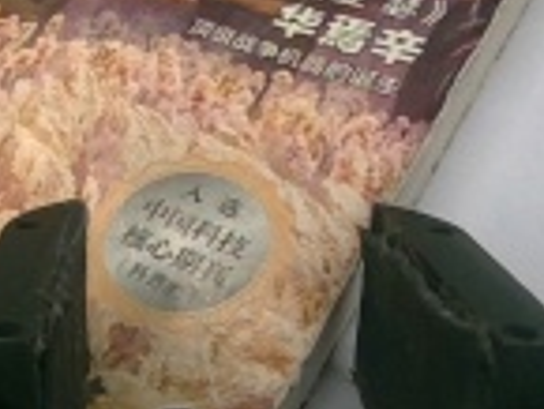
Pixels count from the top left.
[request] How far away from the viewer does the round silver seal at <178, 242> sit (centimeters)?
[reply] ~11.4 centimeters.
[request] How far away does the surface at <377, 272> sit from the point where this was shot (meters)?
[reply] ~0.091 meters.
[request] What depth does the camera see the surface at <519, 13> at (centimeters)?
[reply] ~14.9 centimeters.
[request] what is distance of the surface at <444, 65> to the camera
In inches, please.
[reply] ~5.2 inches.
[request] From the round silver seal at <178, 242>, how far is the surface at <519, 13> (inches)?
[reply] ~3.0 inches.
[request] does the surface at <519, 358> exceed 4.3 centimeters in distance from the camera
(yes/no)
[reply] Yes.
